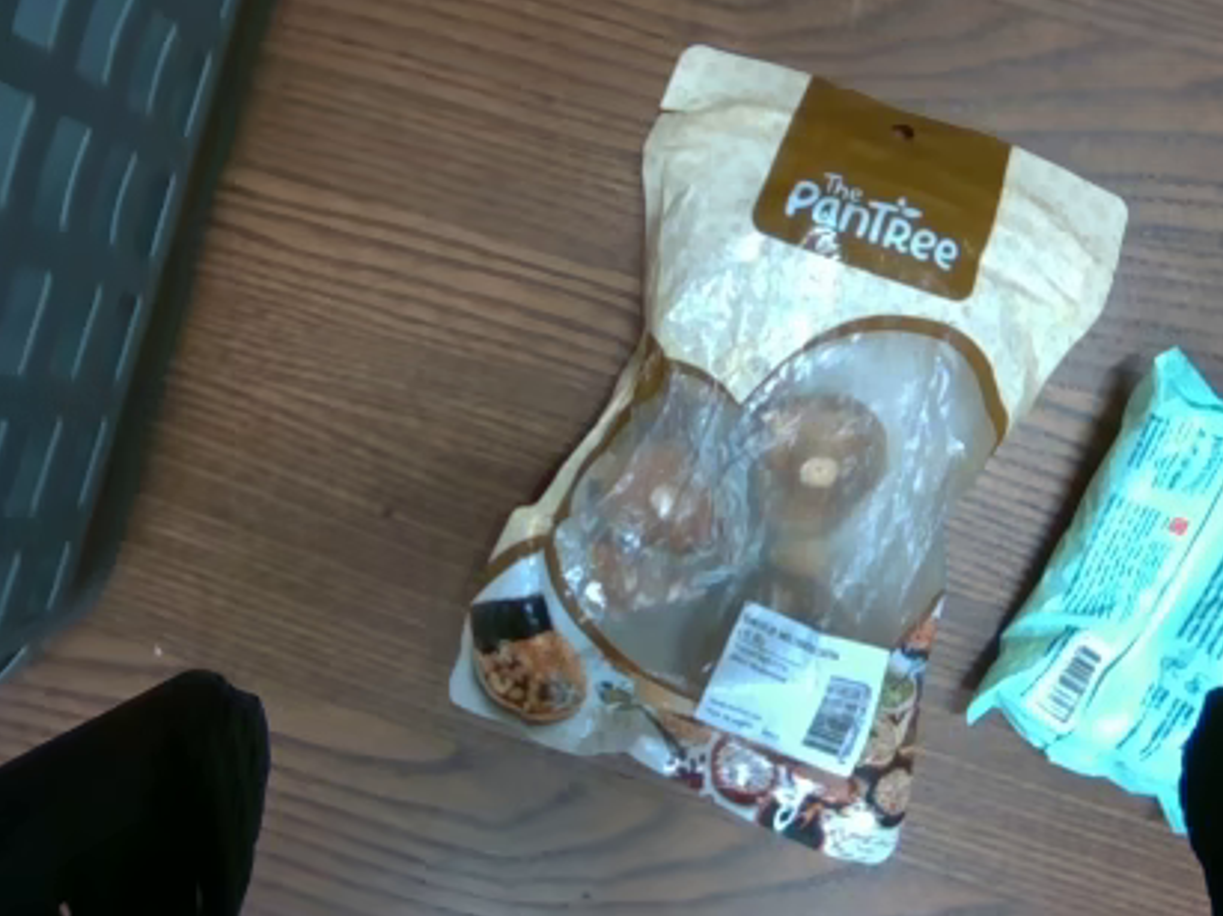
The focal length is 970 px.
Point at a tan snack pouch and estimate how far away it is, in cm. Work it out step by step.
Pixel: (879, 254)
Edge pixels: (663, 771), (916, 116)
Apparent span = sqrt((916 - 663)**2 + (771 - 116)**2) = 702 px
Physical span ~ 21.7 cm
Depth = focal length * physical span / apparent span = 970 * 21.7 / 702 = 30.0 cm
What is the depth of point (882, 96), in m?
0.321
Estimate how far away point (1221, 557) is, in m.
0.283
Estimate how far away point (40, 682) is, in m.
0.315
